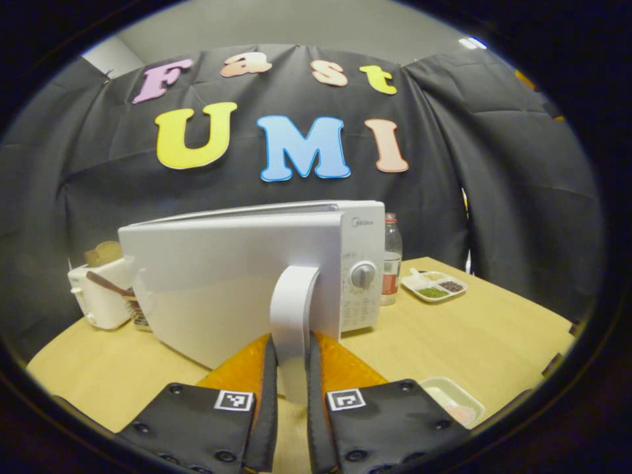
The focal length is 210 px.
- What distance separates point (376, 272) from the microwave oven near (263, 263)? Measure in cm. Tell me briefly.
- Roughly 25.1 cm.
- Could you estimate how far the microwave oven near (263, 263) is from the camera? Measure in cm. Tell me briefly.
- Looks like 13.4 cm.
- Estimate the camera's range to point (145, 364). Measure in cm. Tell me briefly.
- 21.8 cm, roughly.
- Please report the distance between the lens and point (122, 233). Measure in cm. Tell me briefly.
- 19.7 cm.
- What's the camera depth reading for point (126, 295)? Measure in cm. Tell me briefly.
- 30.4 cm from the camera.
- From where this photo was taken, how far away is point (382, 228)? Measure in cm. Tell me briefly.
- Somewhere near 32.1 cm.
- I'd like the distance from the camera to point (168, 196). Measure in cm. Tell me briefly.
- 61.3 cm or so.
